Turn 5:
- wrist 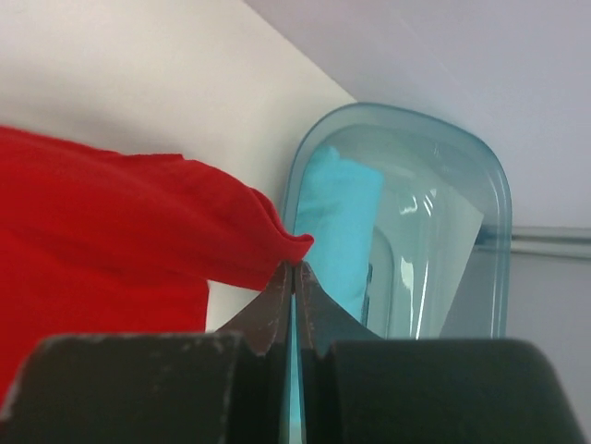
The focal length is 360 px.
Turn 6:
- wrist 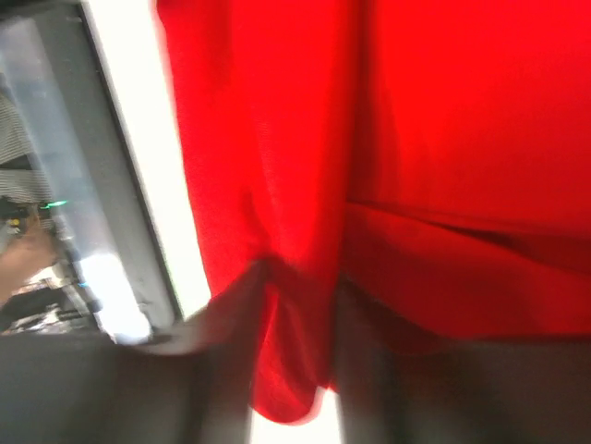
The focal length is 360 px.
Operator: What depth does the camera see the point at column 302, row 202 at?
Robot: about 11.9cm
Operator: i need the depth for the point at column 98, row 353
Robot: about 7.5cm
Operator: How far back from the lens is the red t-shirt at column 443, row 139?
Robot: about 9.1cm
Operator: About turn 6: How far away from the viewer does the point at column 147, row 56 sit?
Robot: about 20.1cm
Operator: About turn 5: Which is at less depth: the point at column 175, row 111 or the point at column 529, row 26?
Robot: the point at column 529, row 26
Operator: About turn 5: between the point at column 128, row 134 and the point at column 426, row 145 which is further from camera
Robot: the point at column 426, row 145
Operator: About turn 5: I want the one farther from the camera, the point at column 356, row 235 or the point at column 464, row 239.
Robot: the point at column 464, row 239
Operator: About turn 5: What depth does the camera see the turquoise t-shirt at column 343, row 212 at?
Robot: about 28.3cm
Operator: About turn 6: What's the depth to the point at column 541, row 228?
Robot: about 8.3cm
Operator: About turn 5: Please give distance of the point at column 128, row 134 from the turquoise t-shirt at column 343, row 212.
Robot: about 17.2cm
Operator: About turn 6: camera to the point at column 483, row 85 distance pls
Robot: about 8.1cm
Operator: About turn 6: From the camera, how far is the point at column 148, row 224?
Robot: about 31.0cm
